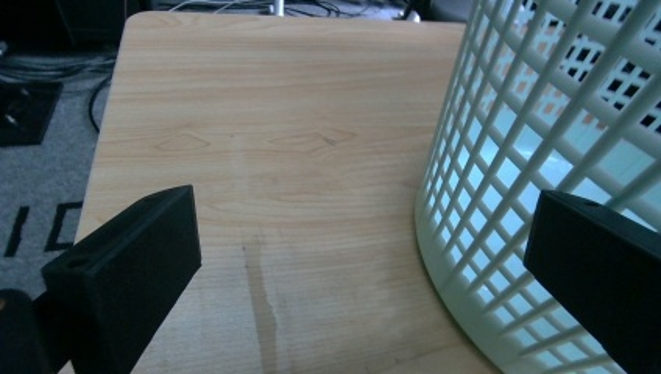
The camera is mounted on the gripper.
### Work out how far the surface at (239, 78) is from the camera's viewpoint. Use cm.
Close to 26.9 cm.

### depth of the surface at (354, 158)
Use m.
I'd estimate 0.226 m.

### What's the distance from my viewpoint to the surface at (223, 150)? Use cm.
Roughly 21.5 cm.

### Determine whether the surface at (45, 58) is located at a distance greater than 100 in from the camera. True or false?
False.

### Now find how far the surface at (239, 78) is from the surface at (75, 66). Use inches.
That's roughly 52.4 in.

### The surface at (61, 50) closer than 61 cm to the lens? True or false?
False.

